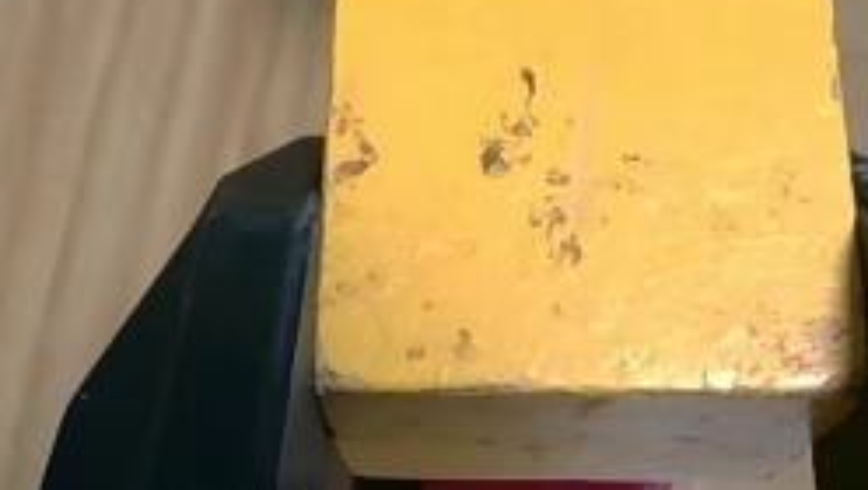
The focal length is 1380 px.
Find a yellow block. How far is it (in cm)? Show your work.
Location: (582, 176)
Edges: (327, 202), (848, 202)
Apparent size = 848 - 327 = 521 px
True size ~ 3.9 cm
Distance = focal length * true size / apparent size = 1380 * 3.9 / 521 = 10.3 cm
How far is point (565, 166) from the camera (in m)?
0.104
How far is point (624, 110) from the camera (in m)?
0.106
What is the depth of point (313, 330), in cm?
9.9
